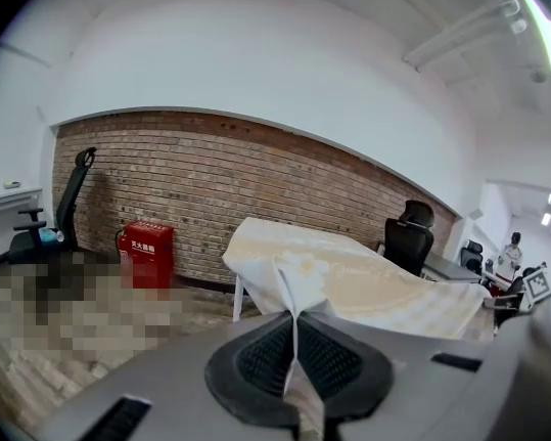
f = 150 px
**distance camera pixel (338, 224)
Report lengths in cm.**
Roughly 133.9cm from the viewpoint.

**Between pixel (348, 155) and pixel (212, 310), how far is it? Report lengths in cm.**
I'd say 173.1cm.

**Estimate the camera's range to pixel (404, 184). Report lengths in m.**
Pixel (404, 184) sits about 1.333m away.

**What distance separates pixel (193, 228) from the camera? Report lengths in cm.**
Somewhere near 122.8cm.

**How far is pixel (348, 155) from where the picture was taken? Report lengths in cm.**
Its depth is about 122.9cm.

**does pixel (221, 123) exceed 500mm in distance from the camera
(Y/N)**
Y

